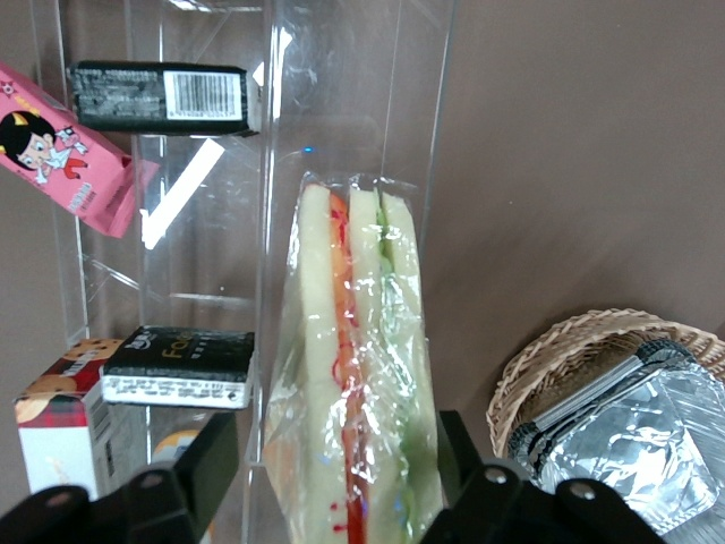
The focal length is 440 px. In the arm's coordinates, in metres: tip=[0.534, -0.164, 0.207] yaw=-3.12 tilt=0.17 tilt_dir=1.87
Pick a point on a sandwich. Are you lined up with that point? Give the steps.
Sandwich: pixel (351, 447)
Where the gripper would land: (340, 422)
Offset right in the picture ≈ 0.004 m
Offset up in the picture ≈ 0.000 m
Picture right, in the arm's axes = (cos(yaw), sin(yaw)) = (cos(-3.12), sin(-3.12)) = (-1.000, -0.022)
Picture up, in the arm's axes = (-sin(yaw), cos(yaw)) = (0.022, -1.000)
Move = offset right × picture right + offset up × picture up = 0.004 × (-1.000, -0.022) + 0.000 × (0.022, -1.000) = (-0.004, 0.000) m
Target = tip + move = (0.534, -0.164) + (-0.004, 0.000) = (0.530, -0.164) m
Length of the move = √((-0.004)² + 0.000²) = 0.004 m
Lined up (within 0.02 m)? 0.004 < 0.02, so yes
